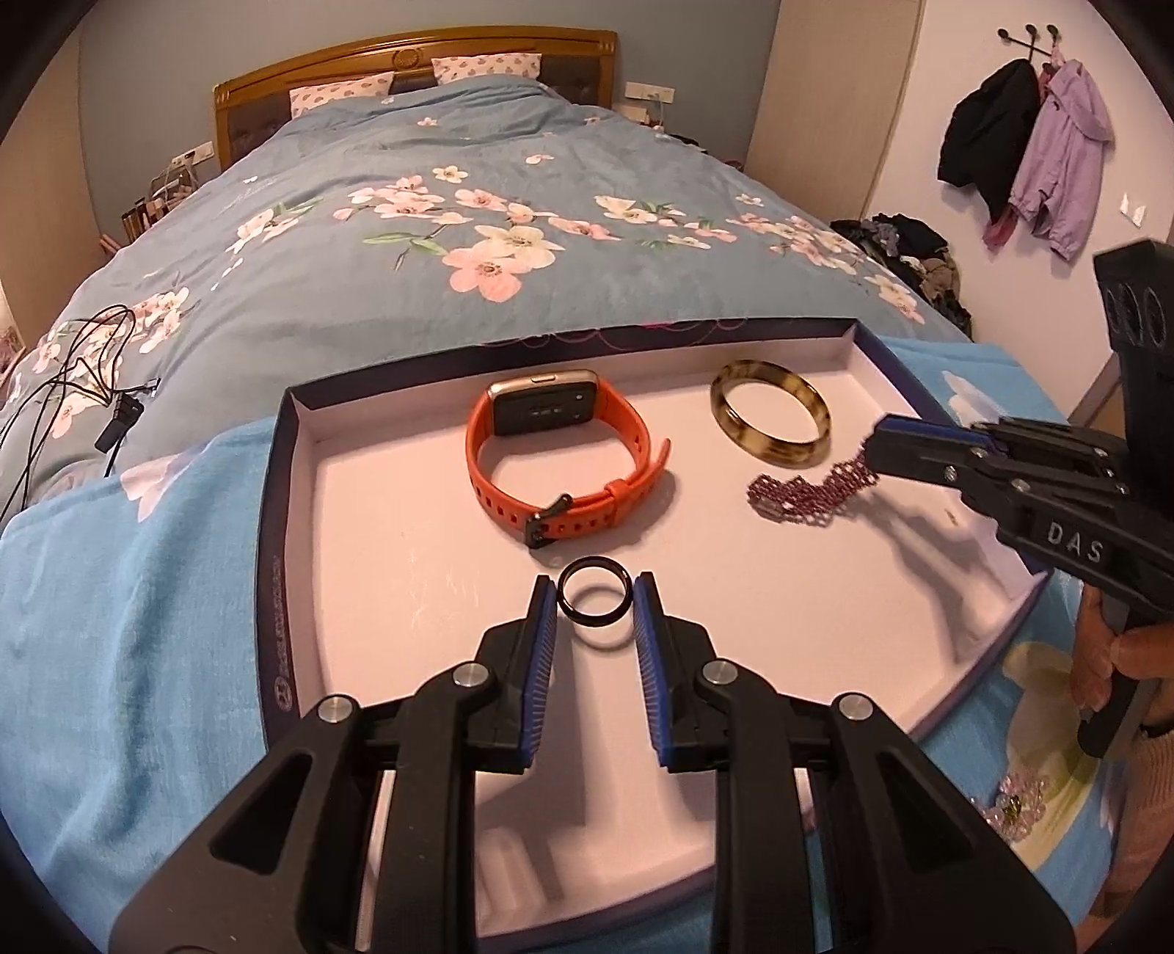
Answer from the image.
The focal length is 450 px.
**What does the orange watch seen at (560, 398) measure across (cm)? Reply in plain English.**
Probably around 6.7 cm.

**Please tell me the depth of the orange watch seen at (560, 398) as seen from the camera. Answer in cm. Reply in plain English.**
The depth is 16.9 cm.

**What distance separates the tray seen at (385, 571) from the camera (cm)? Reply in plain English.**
Maybe 13.6 cm.

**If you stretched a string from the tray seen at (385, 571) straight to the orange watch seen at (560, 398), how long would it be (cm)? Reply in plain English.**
It comes to 8.9 cm.

